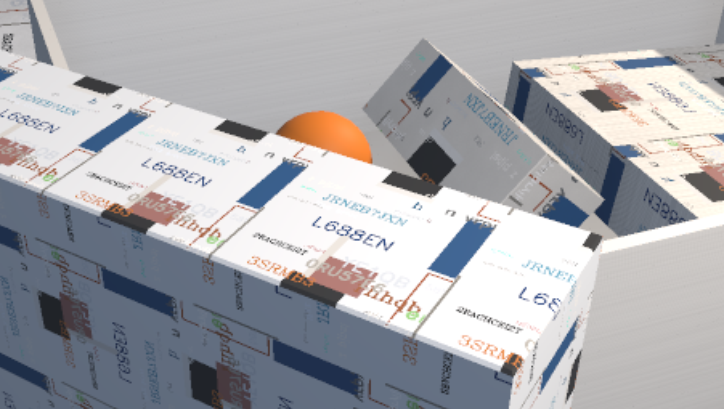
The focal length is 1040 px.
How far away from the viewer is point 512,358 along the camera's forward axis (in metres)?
0.207

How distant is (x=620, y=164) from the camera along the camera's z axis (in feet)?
2.319

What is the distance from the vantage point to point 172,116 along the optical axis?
0.283 metres

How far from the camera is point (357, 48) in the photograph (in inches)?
32.22

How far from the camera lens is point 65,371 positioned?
287 millimetres

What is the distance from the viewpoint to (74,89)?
0.969ft

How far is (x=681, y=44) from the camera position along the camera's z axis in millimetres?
949

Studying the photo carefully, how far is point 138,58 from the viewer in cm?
74.9

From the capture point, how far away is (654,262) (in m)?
0.470
